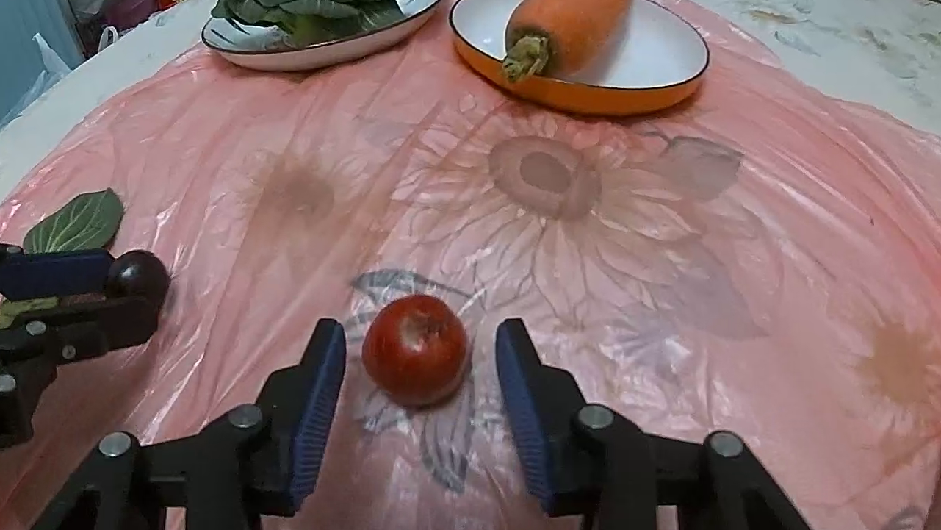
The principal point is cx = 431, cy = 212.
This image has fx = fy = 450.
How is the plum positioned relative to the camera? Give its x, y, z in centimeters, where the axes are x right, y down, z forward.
(-10.6, 2.3, 14.6)
